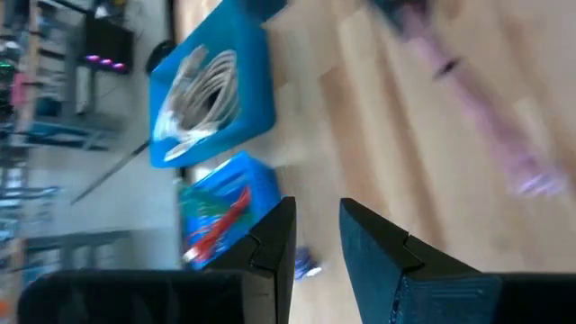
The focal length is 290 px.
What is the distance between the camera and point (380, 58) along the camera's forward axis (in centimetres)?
30.3

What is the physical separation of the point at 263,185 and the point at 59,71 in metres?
3.578

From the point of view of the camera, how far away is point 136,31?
3066 mm

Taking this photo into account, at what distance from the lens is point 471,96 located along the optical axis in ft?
0.800

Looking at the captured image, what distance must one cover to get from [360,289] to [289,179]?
0.290m

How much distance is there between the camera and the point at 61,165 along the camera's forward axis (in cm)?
406.8

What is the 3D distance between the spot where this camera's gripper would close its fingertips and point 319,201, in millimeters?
231

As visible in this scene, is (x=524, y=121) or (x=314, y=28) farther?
(x=314, y=28)

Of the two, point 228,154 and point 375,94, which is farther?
point 228,154

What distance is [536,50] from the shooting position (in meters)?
0.218

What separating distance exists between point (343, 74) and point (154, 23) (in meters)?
3.078

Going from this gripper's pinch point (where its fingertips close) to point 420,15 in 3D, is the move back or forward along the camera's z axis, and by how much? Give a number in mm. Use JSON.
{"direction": "forward", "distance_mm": 96}

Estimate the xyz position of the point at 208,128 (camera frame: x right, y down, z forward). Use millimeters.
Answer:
(-104, -47, 370)

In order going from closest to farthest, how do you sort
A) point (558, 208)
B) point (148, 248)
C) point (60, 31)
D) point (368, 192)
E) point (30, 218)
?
point (558, 208), point (368, 192), point (148, 248), point (60, 31), point (30, 218)

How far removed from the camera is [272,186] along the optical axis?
0.369 m

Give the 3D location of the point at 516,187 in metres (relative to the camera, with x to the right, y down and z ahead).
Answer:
(0.170, 0.017, 0.218)

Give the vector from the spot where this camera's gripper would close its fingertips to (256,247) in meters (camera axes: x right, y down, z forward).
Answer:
(-0.018, 0.000, -0.042)

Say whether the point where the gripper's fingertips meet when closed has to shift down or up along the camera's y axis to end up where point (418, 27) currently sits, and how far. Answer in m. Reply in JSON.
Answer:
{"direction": "up", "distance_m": 0.117}

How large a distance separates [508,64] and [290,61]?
24.4 centimetres

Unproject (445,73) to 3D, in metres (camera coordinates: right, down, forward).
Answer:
(0.139, -0.082, 0.259)

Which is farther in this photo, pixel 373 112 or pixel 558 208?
pixel 373 112

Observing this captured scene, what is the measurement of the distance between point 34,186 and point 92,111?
156.1cm

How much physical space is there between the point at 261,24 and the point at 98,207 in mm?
3584

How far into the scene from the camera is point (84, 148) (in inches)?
127.87

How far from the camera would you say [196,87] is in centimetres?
47.1

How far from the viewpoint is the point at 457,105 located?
0.250 meters

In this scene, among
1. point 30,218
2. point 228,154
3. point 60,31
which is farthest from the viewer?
point 30,218
